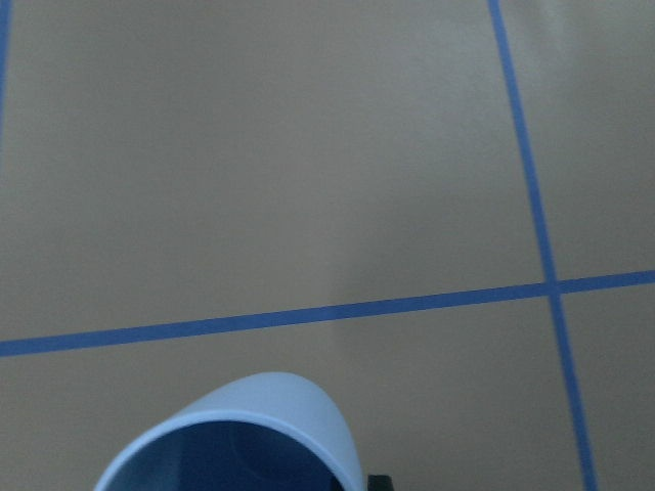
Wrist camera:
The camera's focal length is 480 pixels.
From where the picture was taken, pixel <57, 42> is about 35.9 cm away.
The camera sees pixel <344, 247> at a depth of 35.2 cm.
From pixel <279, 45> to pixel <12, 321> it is 27.9 cm.
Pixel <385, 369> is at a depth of 33.7 cm.
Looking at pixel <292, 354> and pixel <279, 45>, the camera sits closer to pixel <292, 354>.
